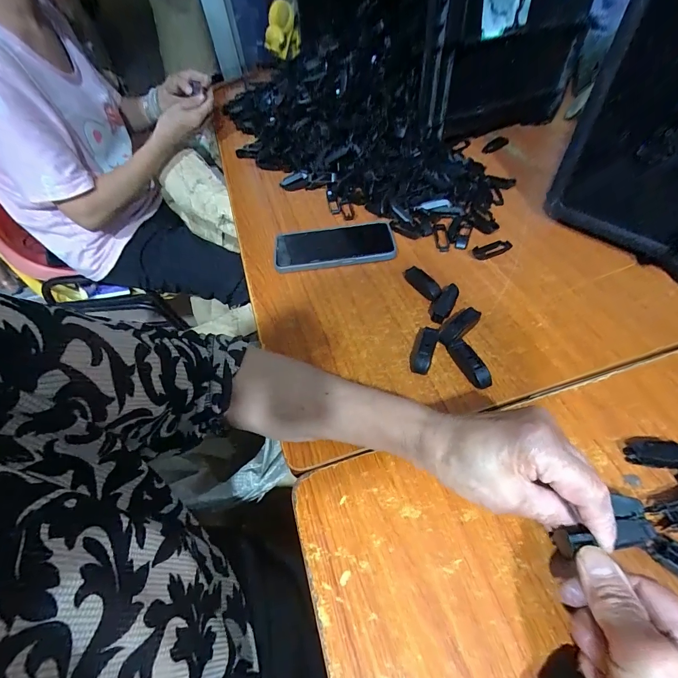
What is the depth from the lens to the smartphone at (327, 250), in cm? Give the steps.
Edge pixels: (273, 255), (394, 239)
True size across the line of sight ≈ 16.9 cm
Size in the image = √((394 - 273)² + (255 - 239)²) = 122 px
Focal length ≈ 350 px
Depth = focal length · true size / size in the image = 350 · 16.9 / 122 = 48.5 cm
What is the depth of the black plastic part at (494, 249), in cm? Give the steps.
Edge pixels: (472, 255), (512, 244)
True size across the line of sight ≈ 5.5 cm
Size in the image = √((512 - 472)² + (255 - 244)²) = 41 px
Depth = focal length · true size / size in the image = 350 · 5.5 / 41 = 47.0 cm
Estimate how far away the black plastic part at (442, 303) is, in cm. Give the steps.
Edge pixels: (457, 287), (431, 320)
True size across the line of sight ≈ 4.9 cm
Size in the image = √((457 - 431)² + (320 - 287)²) = 42 px
Depth = focal length · true size / size in the image = 350 · 4.9 / 42 = 40.8 cm
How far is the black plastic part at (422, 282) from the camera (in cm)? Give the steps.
Edge pixels: (406, 269), (438, 297)
True size across the line of sight ≈ 5.1 cm
Size in the image = √((438 - 406)² + (297 - 269)²) = 43 px
Depth = focal length · true size / size in the image = 350 · 5.1 / 43 = 41.5 cm
